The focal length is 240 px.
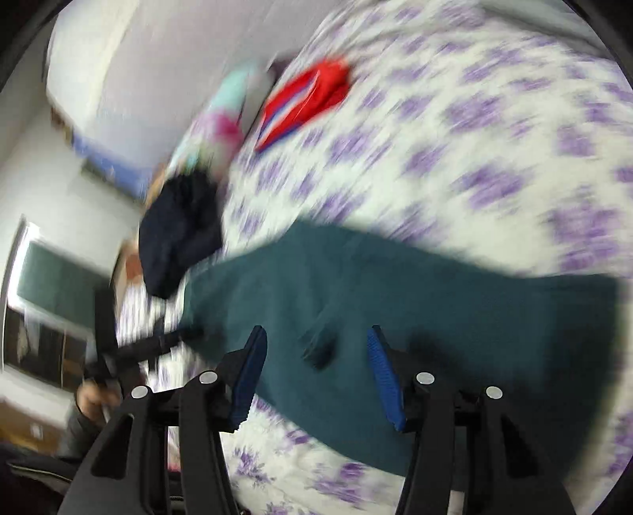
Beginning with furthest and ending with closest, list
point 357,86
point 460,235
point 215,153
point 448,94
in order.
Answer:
point 215,153 → point 357,86 → point 448,94 → point 460,235

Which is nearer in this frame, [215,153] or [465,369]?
[465,369]

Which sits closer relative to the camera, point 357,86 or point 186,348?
point 357,86

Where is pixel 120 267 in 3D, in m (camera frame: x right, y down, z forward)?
(-1.382, -0.010, 1.304)

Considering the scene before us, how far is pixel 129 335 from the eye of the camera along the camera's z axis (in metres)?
0.710

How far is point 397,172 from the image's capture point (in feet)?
0.671

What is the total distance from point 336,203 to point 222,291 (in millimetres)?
192

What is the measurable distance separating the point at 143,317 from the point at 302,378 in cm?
68.1

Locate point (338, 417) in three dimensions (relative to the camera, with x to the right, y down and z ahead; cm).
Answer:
(1.5, 10.7, 15.3)

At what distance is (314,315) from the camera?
0.204 m

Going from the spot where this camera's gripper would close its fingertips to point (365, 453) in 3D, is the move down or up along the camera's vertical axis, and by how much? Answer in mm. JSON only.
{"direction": "down", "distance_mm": 88}

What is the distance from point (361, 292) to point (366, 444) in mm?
114

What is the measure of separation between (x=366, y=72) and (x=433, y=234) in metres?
0.337

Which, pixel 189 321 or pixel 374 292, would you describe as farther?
pixel 189 321

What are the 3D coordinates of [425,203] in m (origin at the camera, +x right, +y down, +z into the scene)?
(0.086, -0.053, 0.177)

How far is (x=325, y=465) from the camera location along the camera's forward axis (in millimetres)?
140

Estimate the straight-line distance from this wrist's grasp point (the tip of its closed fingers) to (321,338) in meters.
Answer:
0.064

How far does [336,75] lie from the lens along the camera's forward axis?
315 mm

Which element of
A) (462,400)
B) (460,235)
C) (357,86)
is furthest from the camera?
(357,86)

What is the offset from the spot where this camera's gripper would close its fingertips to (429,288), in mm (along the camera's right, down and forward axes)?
(74, -24, 22)

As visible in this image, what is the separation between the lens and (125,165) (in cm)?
93.1

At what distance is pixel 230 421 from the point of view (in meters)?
0.062

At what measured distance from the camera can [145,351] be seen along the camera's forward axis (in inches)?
8.17

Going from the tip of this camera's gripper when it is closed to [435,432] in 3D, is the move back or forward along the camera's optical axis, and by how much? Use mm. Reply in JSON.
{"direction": "back", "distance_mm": 79}

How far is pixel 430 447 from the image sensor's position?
4.5 cm

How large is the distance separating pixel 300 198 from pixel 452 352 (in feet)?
0.772

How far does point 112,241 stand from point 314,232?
1.870 meters
